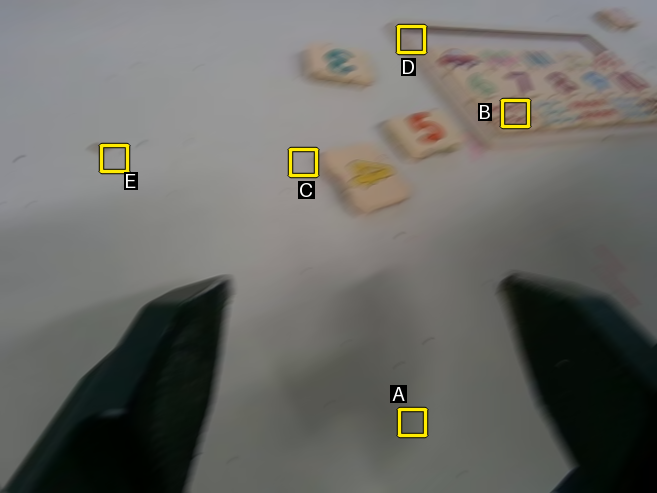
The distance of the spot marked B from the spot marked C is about 13.9 cm.
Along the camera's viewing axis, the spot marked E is 15.5 cm out.
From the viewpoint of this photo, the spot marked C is 17.6 cm away.
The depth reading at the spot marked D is 26.3 cm.
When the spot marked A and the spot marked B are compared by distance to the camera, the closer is the spot marked A.
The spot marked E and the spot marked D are 20.0 cm apart.
